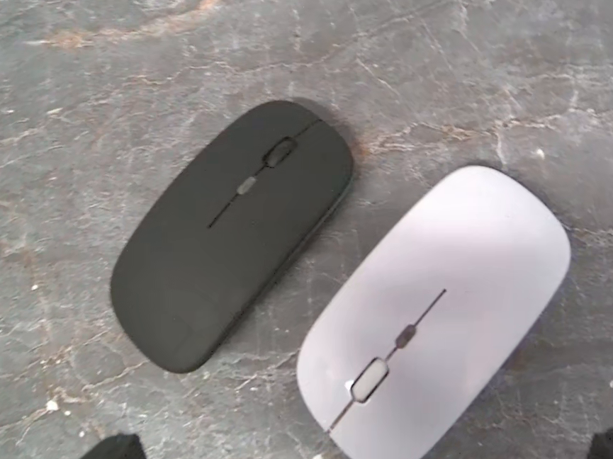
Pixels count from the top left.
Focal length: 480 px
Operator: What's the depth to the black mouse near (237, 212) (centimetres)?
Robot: Somewhere near 18.1 centimetres.
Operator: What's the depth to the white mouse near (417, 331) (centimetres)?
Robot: Somewhere near 16.1 centimetres.
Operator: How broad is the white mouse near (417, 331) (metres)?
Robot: 0.057 metres or so.
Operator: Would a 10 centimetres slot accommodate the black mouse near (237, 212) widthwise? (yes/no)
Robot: yes
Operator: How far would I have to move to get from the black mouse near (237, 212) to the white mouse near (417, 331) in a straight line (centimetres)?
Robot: Estimated: 7.8 centimetres.
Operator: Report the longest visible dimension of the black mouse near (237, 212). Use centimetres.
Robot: Maybe 11.0 centimetres.
